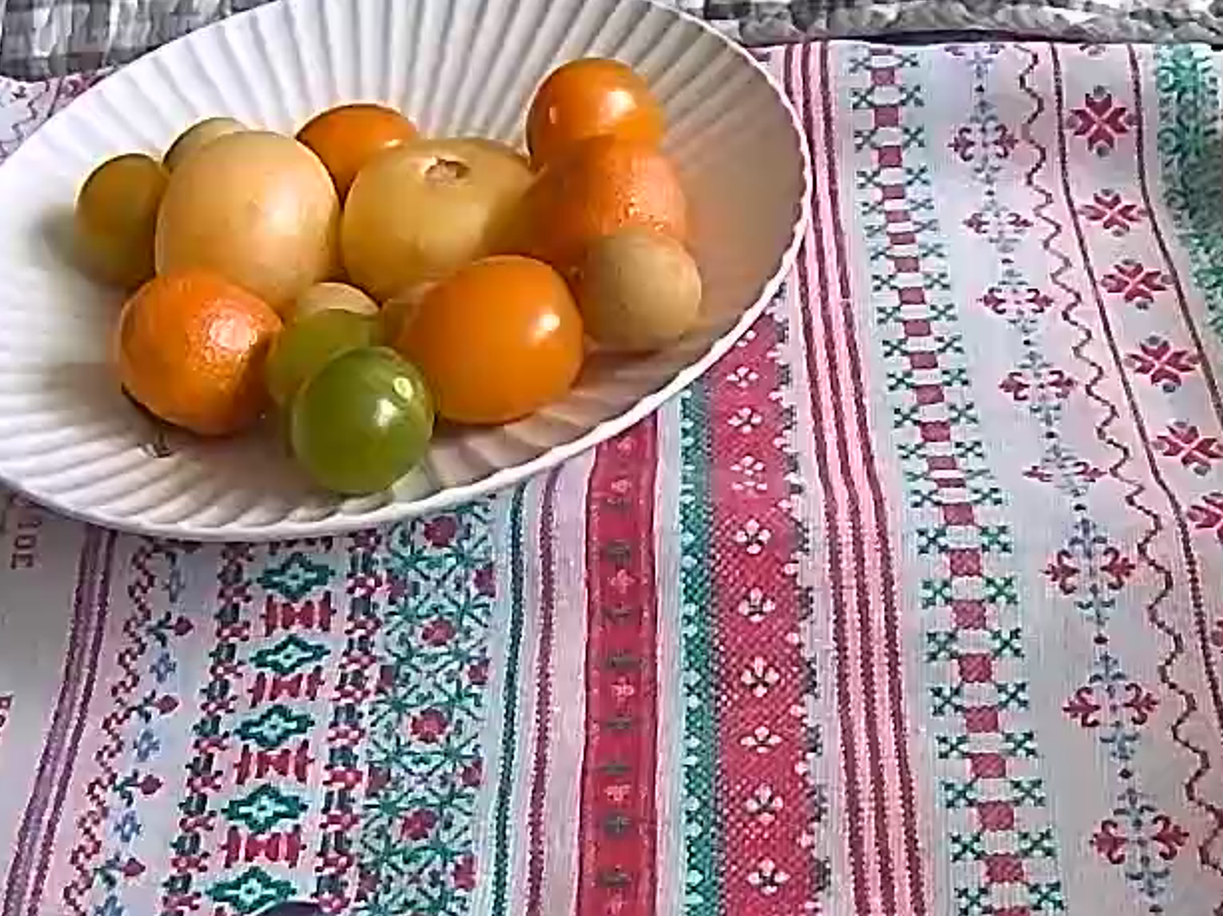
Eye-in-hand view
Is the width of the green tomato at 357,425 small enough for fingers that open to 4 cm?
A: No
B: Yes
B

To get the green tomato at 357,425 onto the white ribbed plate at 445,46, is the required image direction down or up?
A: up
B: down
A

With the white ribbed plate at 445,46 as the destination, does the green tomato at 357,425 travel closer to the camera or farther from the camera?
A: farther
B: closer
A

Picture the camera frozen in place: which way must the green tomato at 357,425 move to reach the horizontal centre of the image?
A: left
B: right
B

